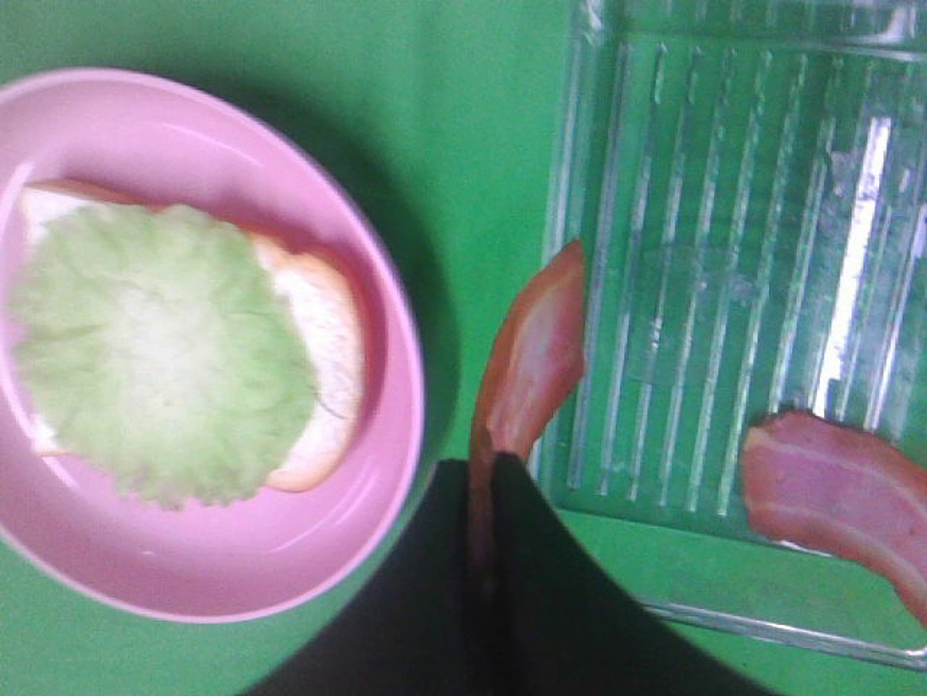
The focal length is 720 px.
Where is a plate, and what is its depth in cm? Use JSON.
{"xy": [147, 137], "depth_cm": 26.4}
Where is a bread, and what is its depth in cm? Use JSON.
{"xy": [316, 290], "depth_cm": 25.0}
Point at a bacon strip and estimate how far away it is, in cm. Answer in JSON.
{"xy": [832, 489], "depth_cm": 25.6}
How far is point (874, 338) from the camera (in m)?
0.247
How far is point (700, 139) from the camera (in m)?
0.241
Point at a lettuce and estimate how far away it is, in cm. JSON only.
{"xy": [162, 361], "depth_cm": 26.5}
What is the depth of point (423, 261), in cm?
26.5
